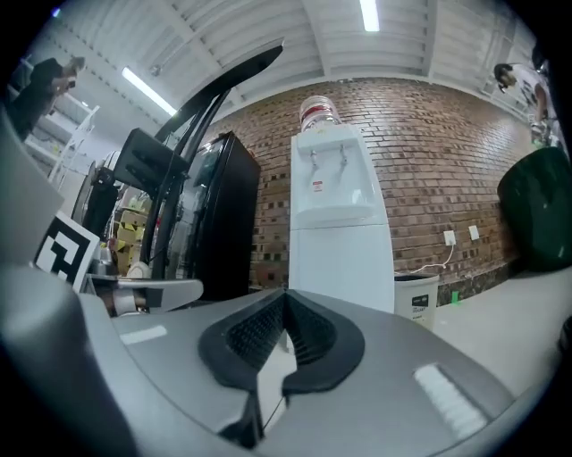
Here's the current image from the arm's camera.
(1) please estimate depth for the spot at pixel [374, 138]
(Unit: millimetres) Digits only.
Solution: 823
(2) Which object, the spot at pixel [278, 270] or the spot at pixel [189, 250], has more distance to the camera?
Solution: spot at pixel [278, 270]
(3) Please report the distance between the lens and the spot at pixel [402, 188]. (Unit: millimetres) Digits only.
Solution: 678
